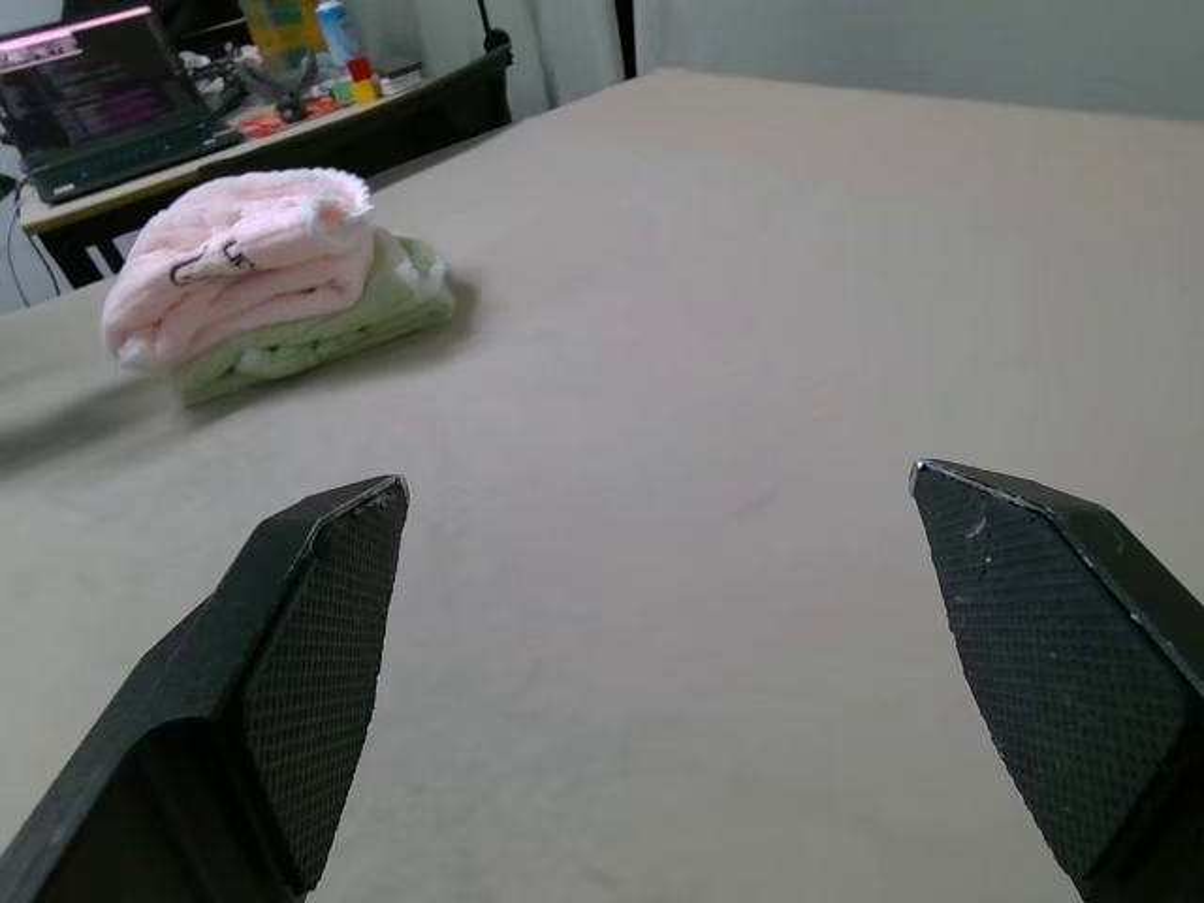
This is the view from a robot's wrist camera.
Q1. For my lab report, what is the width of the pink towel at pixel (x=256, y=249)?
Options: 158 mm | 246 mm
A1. 158 mm

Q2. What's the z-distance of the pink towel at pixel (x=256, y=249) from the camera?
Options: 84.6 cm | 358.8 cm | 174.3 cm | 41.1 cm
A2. 41.1 cm

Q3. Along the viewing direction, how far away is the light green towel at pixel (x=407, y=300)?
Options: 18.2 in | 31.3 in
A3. 18.2 in

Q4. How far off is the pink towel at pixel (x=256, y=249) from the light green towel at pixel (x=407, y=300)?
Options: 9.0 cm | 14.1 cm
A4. 9.0 cm

